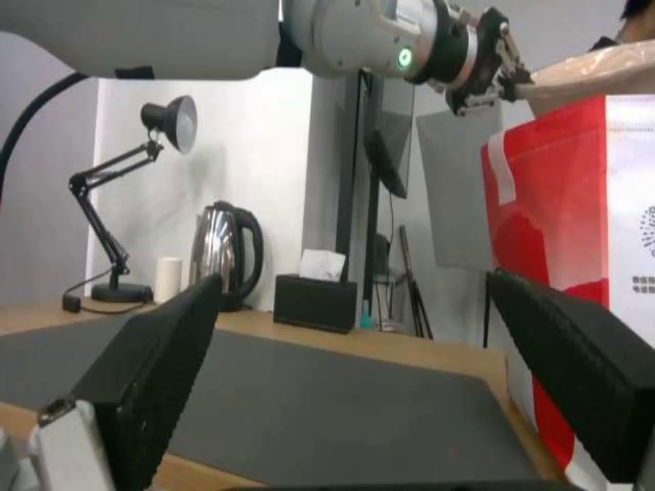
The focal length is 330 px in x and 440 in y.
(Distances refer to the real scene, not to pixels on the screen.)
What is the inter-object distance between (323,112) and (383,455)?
0.870m

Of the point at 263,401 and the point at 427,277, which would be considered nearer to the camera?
the point at 263,401

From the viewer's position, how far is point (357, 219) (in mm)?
1268

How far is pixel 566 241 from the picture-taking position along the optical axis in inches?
11.76

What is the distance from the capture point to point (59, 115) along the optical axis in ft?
3.525

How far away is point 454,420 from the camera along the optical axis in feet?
1.361

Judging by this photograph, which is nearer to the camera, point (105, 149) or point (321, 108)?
point (321, 108)

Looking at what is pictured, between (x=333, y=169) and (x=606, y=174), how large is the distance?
91.2 cm

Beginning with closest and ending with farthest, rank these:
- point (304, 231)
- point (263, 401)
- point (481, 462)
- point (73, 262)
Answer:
point (481, 462) → point (263, 401) → point (304, 231) → point (73, 262)

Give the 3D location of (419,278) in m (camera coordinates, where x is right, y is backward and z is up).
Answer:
(0.818, -2.992, -0.217)

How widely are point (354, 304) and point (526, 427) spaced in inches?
18.98

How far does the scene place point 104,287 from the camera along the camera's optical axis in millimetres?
893

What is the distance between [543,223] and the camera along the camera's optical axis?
32.0cm

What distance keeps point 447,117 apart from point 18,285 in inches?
69.28

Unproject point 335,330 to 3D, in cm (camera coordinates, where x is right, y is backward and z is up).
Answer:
(1.7, -81.8, -15.5)

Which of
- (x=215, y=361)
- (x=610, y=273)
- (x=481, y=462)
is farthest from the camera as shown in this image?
(x=215, y=361)

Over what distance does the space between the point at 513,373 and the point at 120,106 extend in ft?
4.343

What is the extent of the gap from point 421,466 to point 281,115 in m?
0.837

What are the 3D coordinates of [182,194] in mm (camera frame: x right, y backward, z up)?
(-477, -1084, 129)

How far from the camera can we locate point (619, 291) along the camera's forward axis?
26.6 centimetres

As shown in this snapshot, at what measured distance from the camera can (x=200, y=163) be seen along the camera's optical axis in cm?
106.4

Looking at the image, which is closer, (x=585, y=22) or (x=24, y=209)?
(x=24, y=209)

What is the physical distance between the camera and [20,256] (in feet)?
3.312
